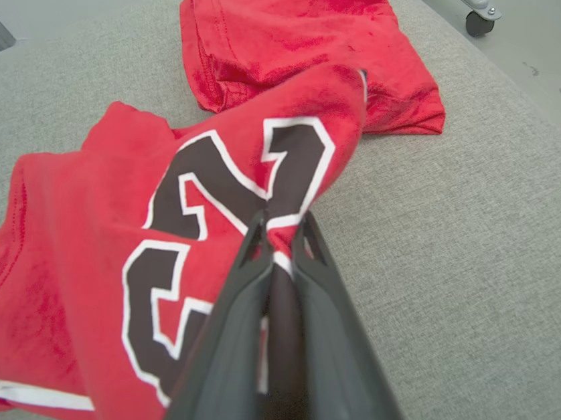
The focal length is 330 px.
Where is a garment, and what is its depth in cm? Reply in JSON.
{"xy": [280, 17], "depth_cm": 23.3}
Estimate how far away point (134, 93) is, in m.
0.27
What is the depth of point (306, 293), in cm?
7.2
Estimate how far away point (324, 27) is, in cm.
23.0
